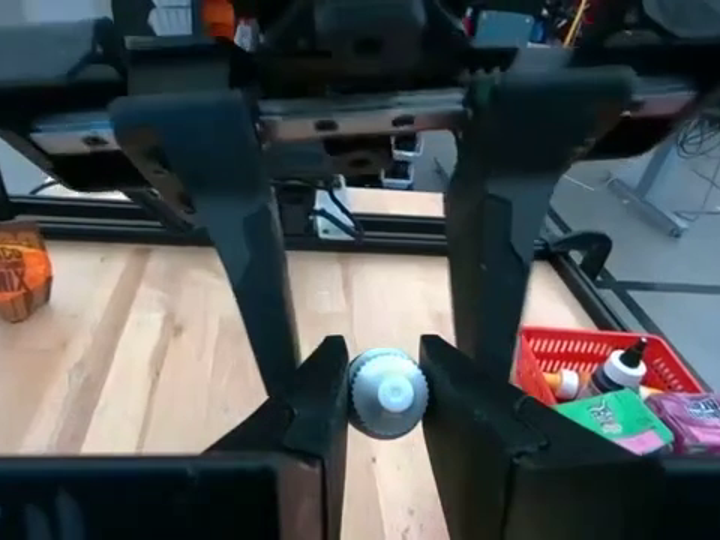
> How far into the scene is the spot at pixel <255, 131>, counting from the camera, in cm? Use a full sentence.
Looking through the camera, the spot at pixel <255, 131> is about 10.9 centimetres away.
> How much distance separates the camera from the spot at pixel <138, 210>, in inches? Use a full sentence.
The spot at pixel <138, 210> appears at a camera distance of 24.2 inches.
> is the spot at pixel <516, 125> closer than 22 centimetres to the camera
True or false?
True.
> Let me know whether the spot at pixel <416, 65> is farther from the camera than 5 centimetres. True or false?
True.
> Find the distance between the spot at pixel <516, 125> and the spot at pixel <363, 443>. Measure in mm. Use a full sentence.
Measured point to point, the spot at pixel <516, 125> and the spot at pixel <363, 443> are 360 millimetres apart.
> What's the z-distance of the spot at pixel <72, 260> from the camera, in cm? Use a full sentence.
The spot at pixel <72, 260> is at a depth of 54.8 centimetres.
